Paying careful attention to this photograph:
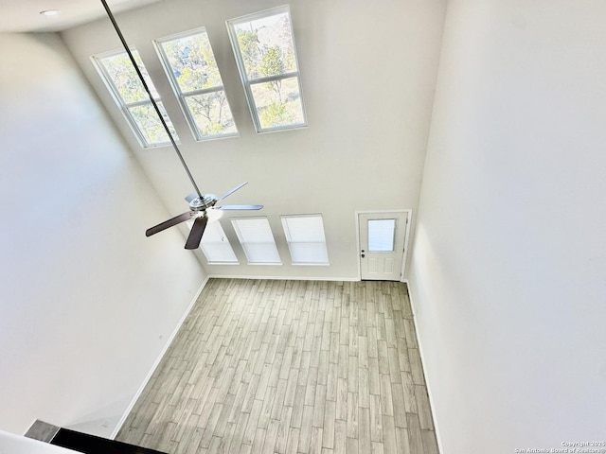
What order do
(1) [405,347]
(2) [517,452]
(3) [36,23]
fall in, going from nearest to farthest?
1. (2) [517,452]
2. (3) [36,23]
3. (1) [405,347]

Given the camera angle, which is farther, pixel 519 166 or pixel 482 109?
pixel 482 109

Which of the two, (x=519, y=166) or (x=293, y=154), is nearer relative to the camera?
(x=519, y=166)

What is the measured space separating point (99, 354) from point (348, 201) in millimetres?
4191

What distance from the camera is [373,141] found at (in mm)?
3275

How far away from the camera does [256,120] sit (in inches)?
134

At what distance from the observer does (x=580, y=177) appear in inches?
34.5

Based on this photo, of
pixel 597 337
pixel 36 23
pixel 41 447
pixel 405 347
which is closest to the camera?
pixel 597 337

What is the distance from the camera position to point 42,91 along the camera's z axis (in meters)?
2.90

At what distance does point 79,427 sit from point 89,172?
3.28 meters

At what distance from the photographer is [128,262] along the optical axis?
3.77m

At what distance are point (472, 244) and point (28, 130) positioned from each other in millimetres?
4724

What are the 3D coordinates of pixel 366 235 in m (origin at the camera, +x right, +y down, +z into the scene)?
(1.15, 0.14, 4.28)

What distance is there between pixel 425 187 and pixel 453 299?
1658mm

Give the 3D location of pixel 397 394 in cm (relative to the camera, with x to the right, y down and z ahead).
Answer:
(127, 227, 322)

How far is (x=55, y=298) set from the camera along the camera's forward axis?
284 cm

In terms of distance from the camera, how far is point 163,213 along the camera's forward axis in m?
4.52

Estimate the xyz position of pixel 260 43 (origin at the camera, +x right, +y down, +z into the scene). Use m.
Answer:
(-0.51, -2.20, 2.86)

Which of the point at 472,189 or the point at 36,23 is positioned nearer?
the point at 472,189

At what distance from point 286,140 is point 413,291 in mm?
3280

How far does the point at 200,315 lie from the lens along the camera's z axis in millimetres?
4859

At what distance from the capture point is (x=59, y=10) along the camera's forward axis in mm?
2359

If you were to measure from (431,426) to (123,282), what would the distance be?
184 inches
